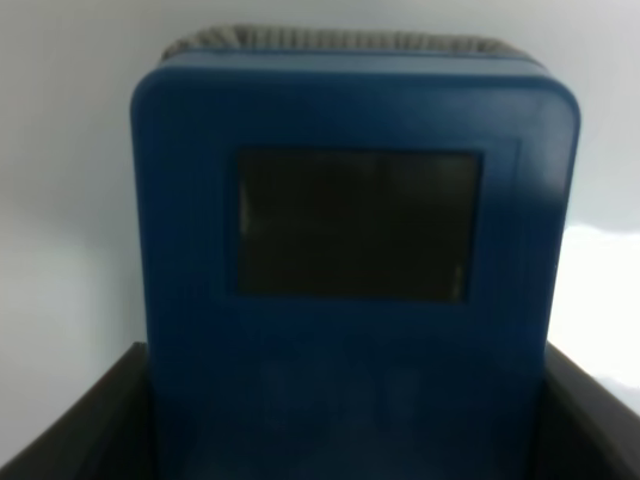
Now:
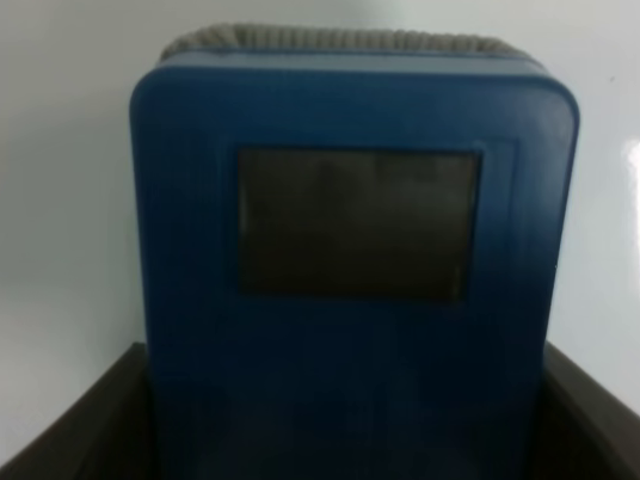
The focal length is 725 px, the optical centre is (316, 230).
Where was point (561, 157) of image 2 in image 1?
moved
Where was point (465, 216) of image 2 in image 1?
moved
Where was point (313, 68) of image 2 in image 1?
moved
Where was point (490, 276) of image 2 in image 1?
moved
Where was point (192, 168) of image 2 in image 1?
moved
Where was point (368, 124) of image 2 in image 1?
moved
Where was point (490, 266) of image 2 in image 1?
moved
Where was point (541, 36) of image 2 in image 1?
out of view
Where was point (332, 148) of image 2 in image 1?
moved
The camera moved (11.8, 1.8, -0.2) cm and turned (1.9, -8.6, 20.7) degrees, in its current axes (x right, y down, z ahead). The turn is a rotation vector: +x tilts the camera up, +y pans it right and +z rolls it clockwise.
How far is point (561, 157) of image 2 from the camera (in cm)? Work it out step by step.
Match in image 1: it moved, so can't triangulate
Depth by eye ≈ 9.6 cm
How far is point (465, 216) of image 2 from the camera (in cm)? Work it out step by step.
Match in image 1: it moved, so can't triangulate
Depth by eye ≈ 9.8 cm
